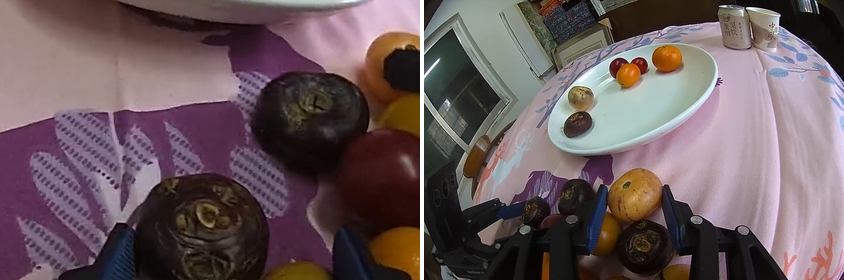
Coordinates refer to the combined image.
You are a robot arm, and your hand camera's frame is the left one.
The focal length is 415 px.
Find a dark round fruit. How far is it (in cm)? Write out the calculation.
Position in the image: (202, 238)
Opposite edges: (135, 242), (269, 242)
Size in the image = 269 - 135 = 134 px
Physical size ≈ 3.8 cm
Depth = focal length · physical size / size in the image = 415 · 3.8 / 134 = 11.8 cm
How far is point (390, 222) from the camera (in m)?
0.130
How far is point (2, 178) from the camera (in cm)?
12.4
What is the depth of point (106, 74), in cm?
16.2
